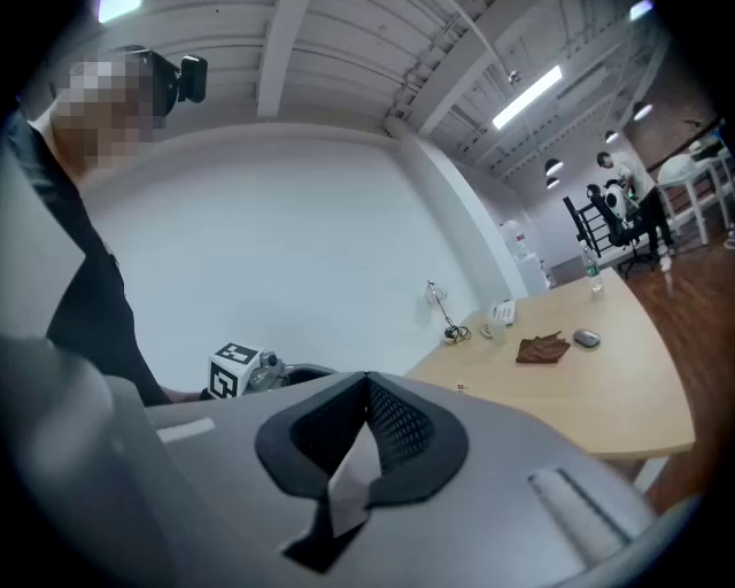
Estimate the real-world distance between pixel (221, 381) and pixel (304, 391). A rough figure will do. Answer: 197 mm.
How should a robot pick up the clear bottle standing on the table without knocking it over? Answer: Grip its sides gently and lift straight up.
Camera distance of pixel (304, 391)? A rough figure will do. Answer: 78 mm.
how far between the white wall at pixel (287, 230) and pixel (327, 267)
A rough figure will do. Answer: 293 mm.
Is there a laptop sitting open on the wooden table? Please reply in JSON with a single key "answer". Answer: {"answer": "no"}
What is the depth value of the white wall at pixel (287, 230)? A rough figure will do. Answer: 835 mm.
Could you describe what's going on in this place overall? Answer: This is a wide fisheye view of a bright indoor workspace with pale walls, an exposed ceiling and strip lights. Someone in dark clothing with a device on their head stands at the left, beside a light wooden table holding a few small items. In the background, another person stands near a black chair and a white table.
